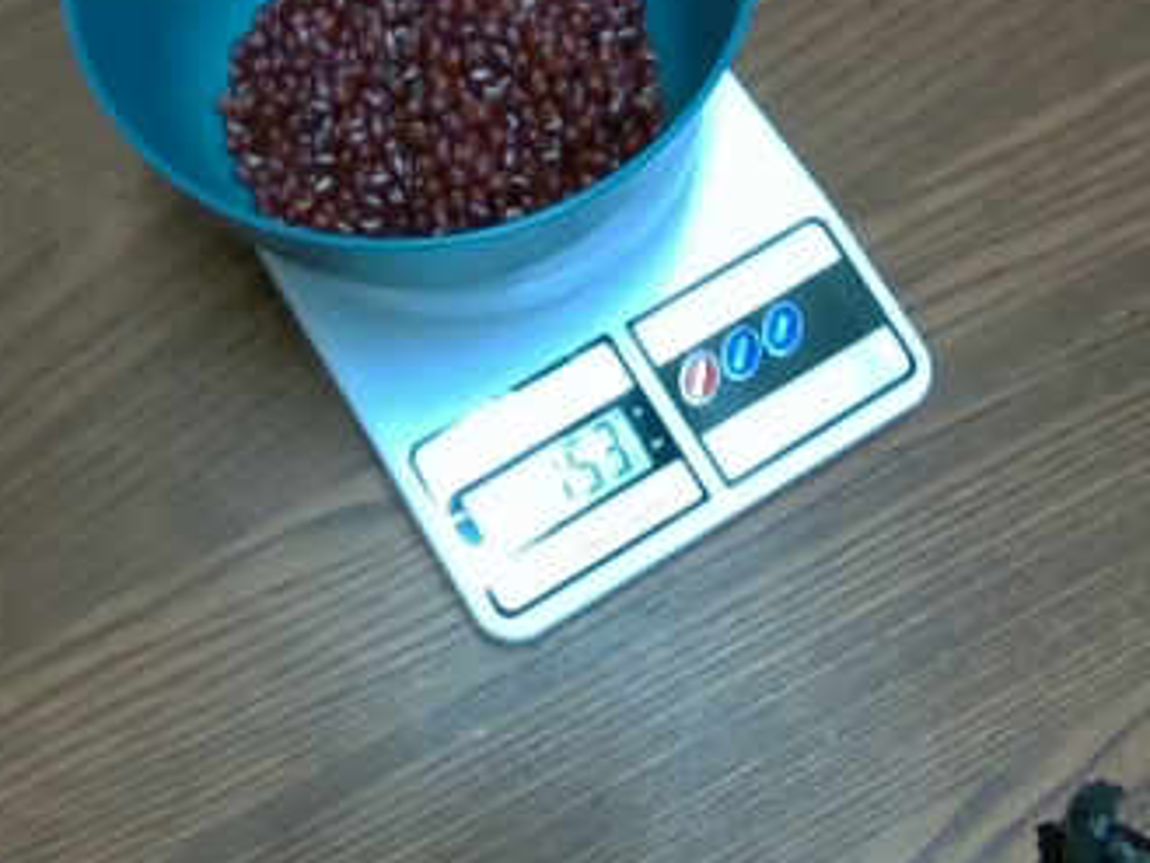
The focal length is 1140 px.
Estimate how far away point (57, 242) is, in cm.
36.6
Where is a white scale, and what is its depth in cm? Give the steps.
Location: (595, 396)
Opposite edges: (383, 457), (823, 200)
Size in the image = sqrt((823 - 383)**2 + (457 - 200)**2) = 510 px
Physical size ~ 15.1 cm
Depth = focal length * physical size / size in the image = 1140 * 15.1 / 510 = 33.8 cm
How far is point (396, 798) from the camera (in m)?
0.32
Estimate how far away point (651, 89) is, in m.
0.32
